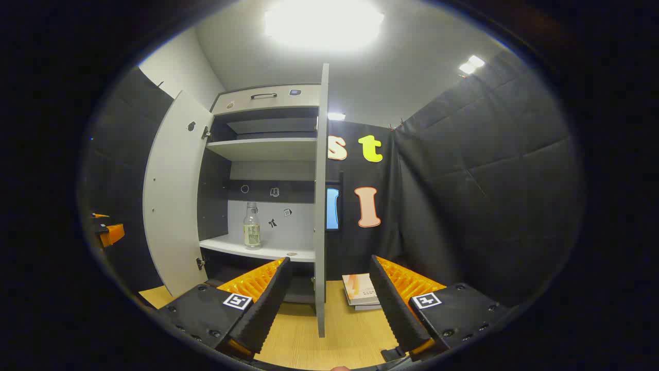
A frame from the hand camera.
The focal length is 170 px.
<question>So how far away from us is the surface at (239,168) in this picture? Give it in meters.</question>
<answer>roughly 0.794 m</answer>
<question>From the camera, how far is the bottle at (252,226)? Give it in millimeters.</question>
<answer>roughly 571 mm</answer>
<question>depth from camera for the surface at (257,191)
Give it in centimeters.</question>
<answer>roughly 79.7 cm</answer>
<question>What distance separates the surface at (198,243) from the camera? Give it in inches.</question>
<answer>roughly 18.7 in</answer>
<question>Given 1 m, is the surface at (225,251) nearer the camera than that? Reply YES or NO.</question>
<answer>YES</answer>
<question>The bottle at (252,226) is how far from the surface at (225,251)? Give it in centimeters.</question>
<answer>roughly 16.0 cm</answer>
